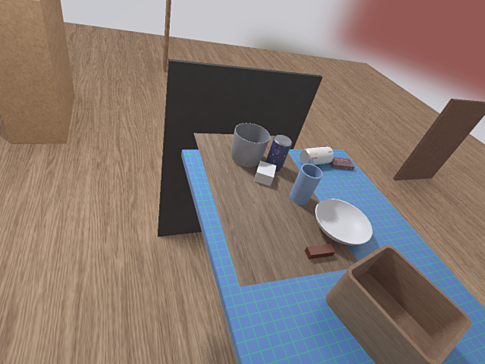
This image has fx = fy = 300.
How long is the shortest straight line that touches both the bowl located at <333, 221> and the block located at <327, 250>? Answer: Roughly 0.015 meters
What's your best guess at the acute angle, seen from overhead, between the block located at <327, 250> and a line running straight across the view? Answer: Roughly 17 deg
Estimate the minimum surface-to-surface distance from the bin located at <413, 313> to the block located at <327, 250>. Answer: Roughly 0.075 meters
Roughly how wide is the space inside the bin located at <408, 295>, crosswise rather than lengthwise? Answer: Roughly 0.167 meters
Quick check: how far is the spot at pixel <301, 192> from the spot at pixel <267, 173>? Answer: Roughly 0.131 meters
